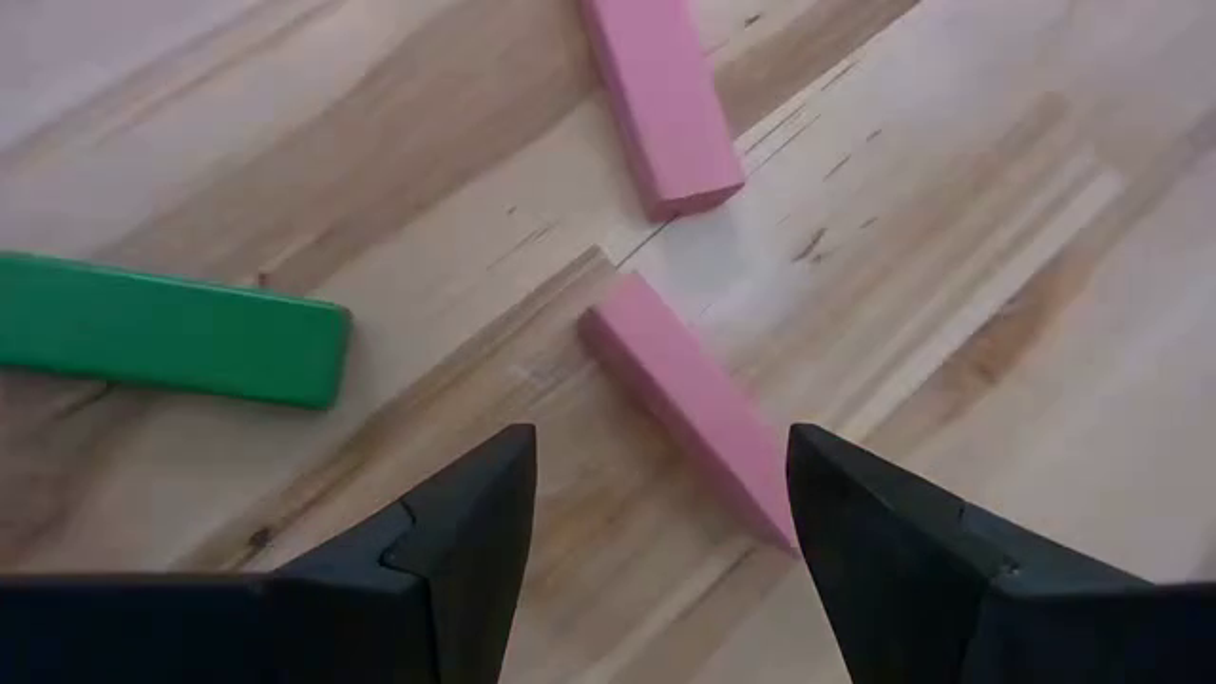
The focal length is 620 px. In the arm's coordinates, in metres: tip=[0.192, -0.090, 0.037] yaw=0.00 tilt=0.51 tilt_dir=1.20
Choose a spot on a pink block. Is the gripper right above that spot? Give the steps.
Pink block: at (688, 403)
Spot straight below the gripper: (610, 444)
Gap right in the image ≈ 0.018 m
Gap up in the image ≈ 0.010 m
Image right, in the arm's axes = (cos(yaw), sin(yaw)) = (cos(0.00), sin(0.00)) = (1.000, 0.000)
Image up, in the arm's axes = (-sin(yaw), cos(yaw)) = (0.000, 1.000)
Move = gap right × image right + gap up × image up = 0.018 × (1.000, 0.000) + 0.010 × (0.000, 1.000) = (0.018, 0.010) m
New position = tip + move = (0.192, -0.090) + (0.018, 0.010) = (0.210, -0.080) m
Length of the move = √(0.018² + 0.010²) = 0.021 m
Lined up (within 0.02 m)? 0.021 ≥ 0.02, so no
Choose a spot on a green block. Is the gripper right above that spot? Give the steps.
Green block: at (171, 331)
Spot straight below the gripper: (610, 444)
Gap right in the image ≈ -0.098 m
Gap up in the image ≈ 0.025 m
Image right, in the arm's axes = (cos(yaw), sin(yaw)) = (cos(0.00), sin(0.00)) = (1.000, 0.000)
Image up, in the arm's axes = (-sin(yaw), cos(yaw)) = (0.000, 1.000)
Move = gap right × image right + gap up × image up = -0.098 × (1.000, 0.000) + 0.025 × (0.000, 1.000) = (-0.098, 0.025) m
New position = tip + move = (0.192, -0.090) + (-0.098, 0.025) = (0.094, -0.065) m
Length of the move = √((-0.098)² + 0.025²) = 0.101 m
Lined up (within 0.02 m)? 0.101 ≥ 0.02, so no
